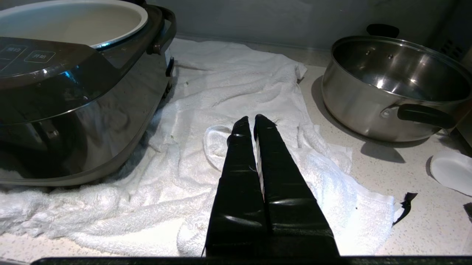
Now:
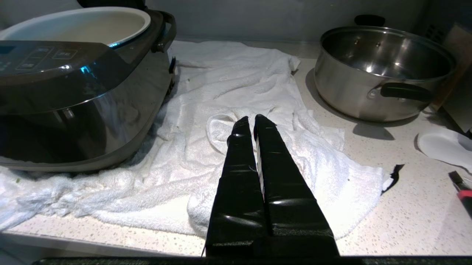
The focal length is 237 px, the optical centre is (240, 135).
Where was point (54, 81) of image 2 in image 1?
[25, 89]
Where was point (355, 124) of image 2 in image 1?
[363, 143]
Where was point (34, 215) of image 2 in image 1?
[1, 234]
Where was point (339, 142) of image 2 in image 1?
[346, 163]
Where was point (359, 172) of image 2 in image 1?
[368, 199]
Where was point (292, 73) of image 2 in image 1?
[298, 81]
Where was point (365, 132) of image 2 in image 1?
[374, 152]
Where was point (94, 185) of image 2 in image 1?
[74, 202]
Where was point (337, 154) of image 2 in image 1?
[345, 178]
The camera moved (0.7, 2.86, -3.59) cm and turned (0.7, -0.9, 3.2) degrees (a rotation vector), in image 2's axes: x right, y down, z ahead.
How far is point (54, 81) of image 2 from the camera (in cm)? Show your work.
In image 1: (25, 89)
Lens distortion: too large to triangulate
Depth ≈ 23.7 cm
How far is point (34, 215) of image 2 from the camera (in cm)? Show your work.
In image 1: (1, 234)
Lens distortion: too large to triangulate
Depth ≈ 31.9 cm
